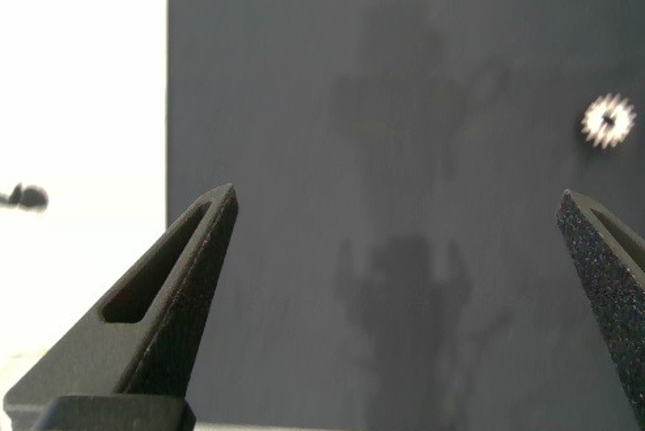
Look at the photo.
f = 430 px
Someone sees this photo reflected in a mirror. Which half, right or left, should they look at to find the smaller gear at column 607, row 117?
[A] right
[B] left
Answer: B
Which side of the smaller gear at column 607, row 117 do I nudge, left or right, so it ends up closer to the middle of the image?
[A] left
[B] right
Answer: B
